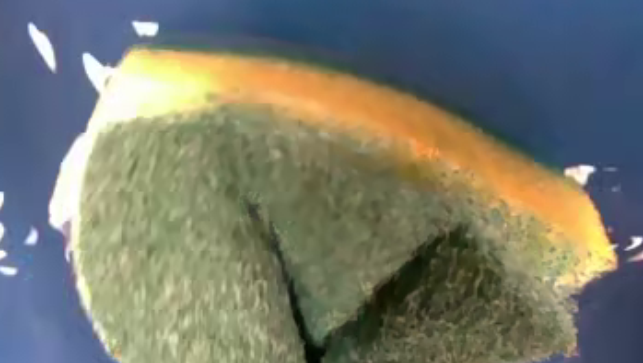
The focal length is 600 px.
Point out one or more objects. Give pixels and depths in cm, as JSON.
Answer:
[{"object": "sponge", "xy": [317, 247], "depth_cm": 7.7}]

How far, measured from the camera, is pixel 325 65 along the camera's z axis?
8.7 centimetres

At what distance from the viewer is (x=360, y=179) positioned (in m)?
0.074

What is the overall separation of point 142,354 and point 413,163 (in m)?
0.046

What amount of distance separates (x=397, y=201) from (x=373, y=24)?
3.0 cm

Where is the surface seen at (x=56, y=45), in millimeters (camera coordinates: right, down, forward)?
(-38, -20, 86)

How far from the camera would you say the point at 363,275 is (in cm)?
7.9

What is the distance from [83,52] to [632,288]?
10.3cm

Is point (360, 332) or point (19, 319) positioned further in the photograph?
point (19, 319)

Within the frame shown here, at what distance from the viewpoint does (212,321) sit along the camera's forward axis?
0.255 ft

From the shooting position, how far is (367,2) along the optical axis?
89 millimetres

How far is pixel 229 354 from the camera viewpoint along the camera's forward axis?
7.8 centimetres

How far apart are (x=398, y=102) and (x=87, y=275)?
0.160ft

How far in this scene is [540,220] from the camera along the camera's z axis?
7.8cm

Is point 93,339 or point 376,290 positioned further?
point 93,339

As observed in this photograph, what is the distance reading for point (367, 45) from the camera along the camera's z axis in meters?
0.091

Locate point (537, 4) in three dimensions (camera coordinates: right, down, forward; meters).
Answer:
(0.032, -0.026, 0.091)
